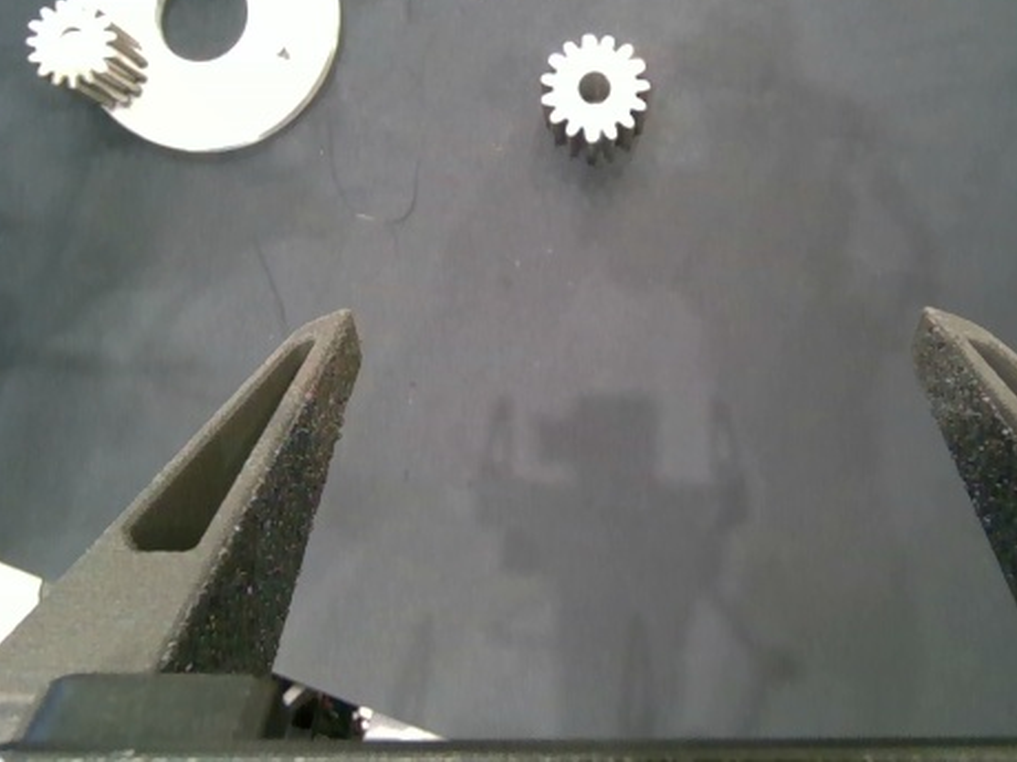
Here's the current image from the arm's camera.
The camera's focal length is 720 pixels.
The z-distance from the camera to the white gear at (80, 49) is 33.2 cm.
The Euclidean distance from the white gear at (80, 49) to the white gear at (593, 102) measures 24.1 cm.
